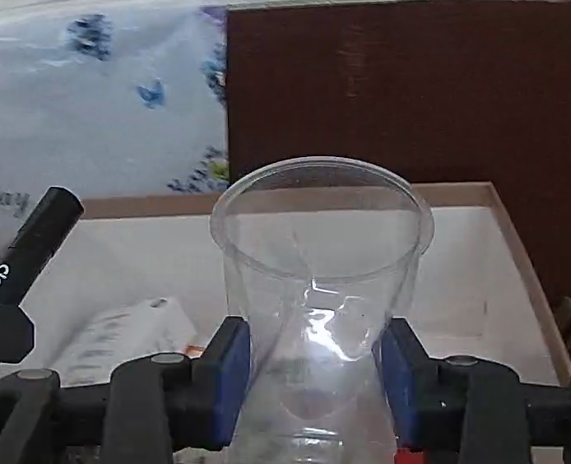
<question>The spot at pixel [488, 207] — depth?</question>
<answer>About 14.7 inches.</answer>
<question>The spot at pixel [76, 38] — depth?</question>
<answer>About 15.0 inches.</answer>
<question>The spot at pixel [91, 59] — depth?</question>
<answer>About 15.2 inches.</answer>
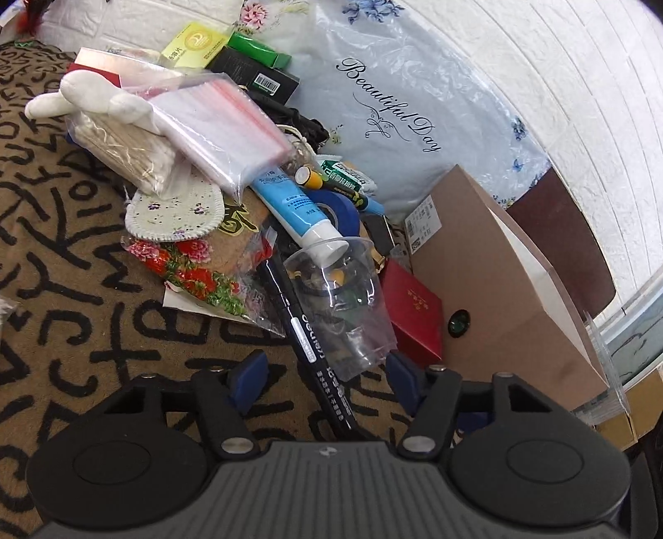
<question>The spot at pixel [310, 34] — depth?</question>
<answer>About 11.3 inches.</answer>
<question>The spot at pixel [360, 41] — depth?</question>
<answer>About 11.3 inches.</answer>
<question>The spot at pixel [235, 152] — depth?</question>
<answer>About 7.4 inches.</answer>
